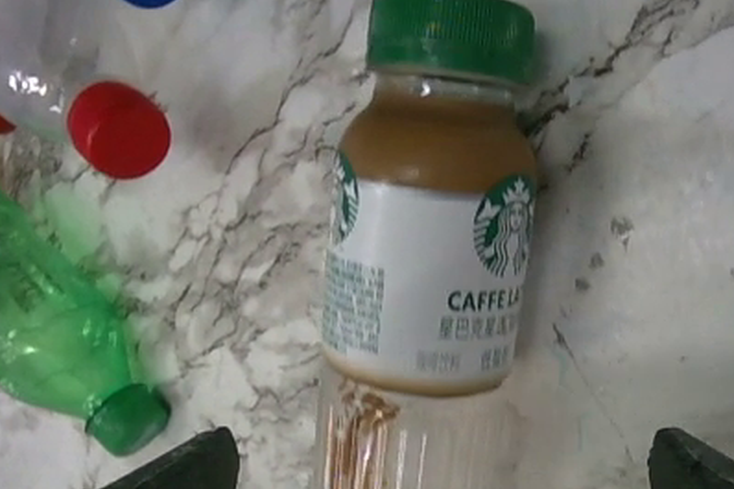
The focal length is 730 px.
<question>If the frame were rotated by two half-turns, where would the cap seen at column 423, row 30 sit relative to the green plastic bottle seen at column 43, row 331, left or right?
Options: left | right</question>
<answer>right</answer>
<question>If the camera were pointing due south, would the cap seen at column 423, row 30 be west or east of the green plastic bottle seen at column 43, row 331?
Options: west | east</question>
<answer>west</answer>
